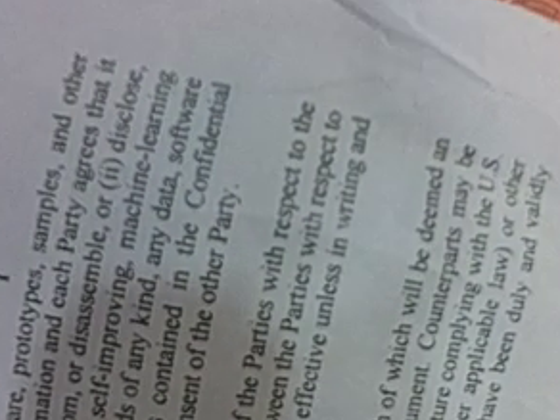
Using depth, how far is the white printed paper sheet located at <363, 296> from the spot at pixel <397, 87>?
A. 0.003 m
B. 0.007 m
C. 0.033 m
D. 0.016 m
C

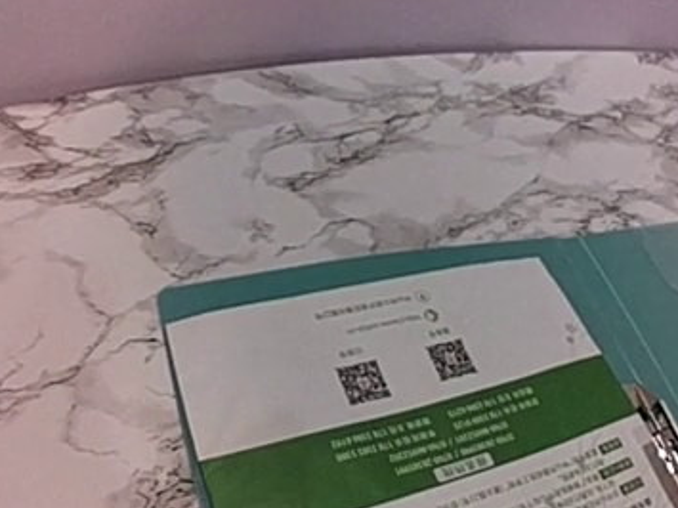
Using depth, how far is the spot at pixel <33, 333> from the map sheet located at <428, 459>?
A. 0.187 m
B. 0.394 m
A

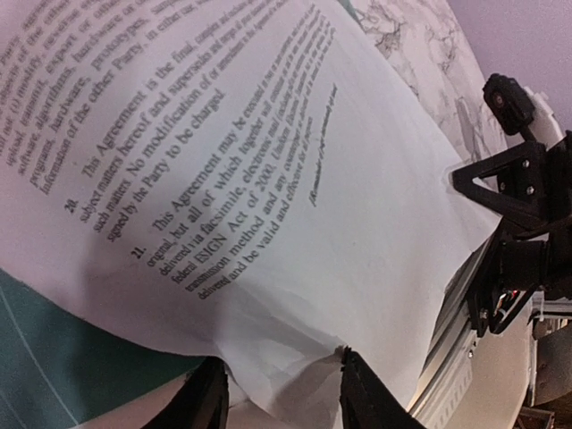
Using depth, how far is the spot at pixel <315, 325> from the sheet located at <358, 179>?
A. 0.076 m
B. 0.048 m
A

